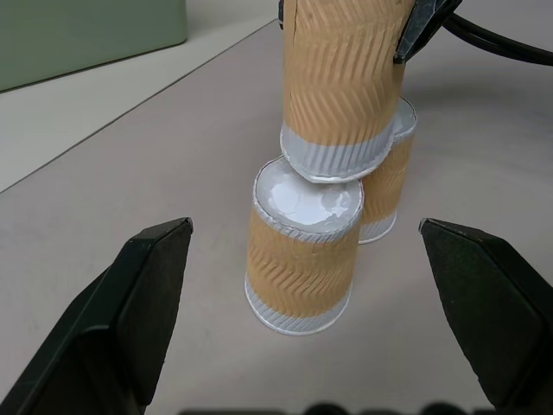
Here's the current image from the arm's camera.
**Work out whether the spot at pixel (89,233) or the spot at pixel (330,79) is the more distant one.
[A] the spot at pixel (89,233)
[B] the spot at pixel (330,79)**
A

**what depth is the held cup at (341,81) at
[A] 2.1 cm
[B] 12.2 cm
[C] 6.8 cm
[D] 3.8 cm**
B

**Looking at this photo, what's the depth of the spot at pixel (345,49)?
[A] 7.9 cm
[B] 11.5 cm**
B

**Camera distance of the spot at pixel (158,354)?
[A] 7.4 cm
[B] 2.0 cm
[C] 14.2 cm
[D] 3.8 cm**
A

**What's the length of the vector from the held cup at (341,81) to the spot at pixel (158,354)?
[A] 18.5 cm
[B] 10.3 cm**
B

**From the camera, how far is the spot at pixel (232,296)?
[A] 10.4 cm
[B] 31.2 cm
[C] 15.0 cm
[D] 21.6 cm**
D

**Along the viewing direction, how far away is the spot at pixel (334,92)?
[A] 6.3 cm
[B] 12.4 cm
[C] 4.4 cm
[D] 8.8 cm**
B

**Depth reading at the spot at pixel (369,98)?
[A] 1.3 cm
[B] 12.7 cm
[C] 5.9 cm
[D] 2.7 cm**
B

